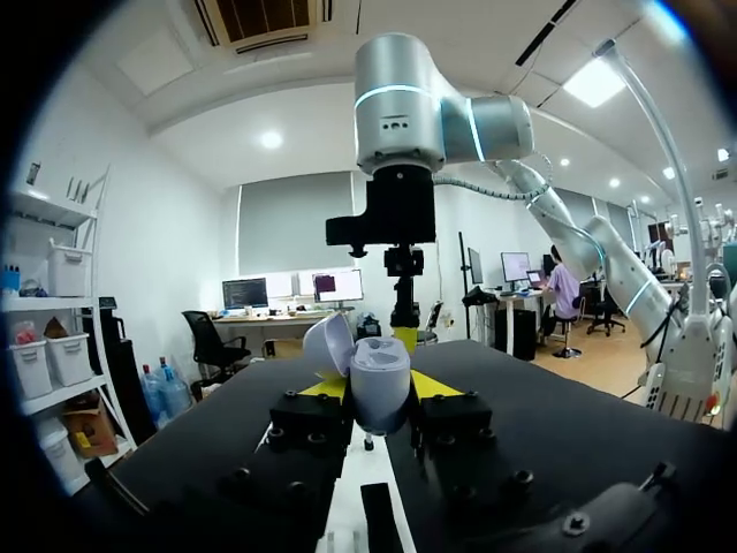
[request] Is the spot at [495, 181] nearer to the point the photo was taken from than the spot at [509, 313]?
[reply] No.
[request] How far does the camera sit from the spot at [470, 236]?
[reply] I'd say 2.93 m.
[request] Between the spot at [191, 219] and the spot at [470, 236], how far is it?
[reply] I get 3.40 m.
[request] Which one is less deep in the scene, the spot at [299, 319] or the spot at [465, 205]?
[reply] That would be the spot at [299, 319].
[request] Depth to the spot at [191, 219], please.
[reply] The spot at [191, 219] sits about 2.07 m away.
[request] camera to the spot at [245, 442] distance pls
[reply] I'd say 0.23 m.
